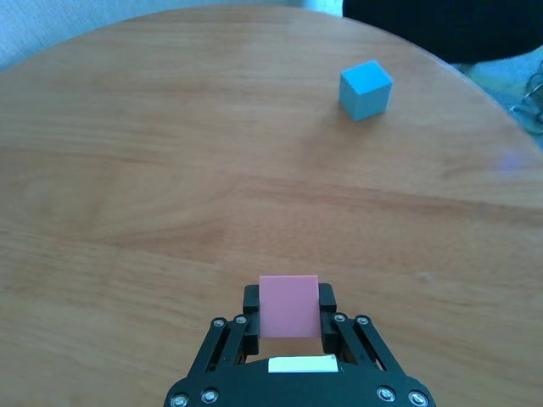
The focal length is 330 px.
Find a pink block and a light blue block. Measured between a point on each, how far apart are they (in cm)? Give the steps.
Pink block: pixel (288, 305), depth ~ 16.1 cm
Light blue block: pixel (366, 89), depth ~ 25.5 cm
Offset in the image plane ~ 15.3 cm
Depth offset = 25.5 - 16.1 = 9.4 cm
Total distance = sqrt(offset in the image plane**2 + depth offset**2) = sqrt(15.3**2 + 9.4**2) = 18.0 cm
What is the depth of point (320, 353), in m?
0.196
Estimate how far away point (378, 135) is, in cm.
27.0
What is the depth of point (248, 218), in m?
0.245
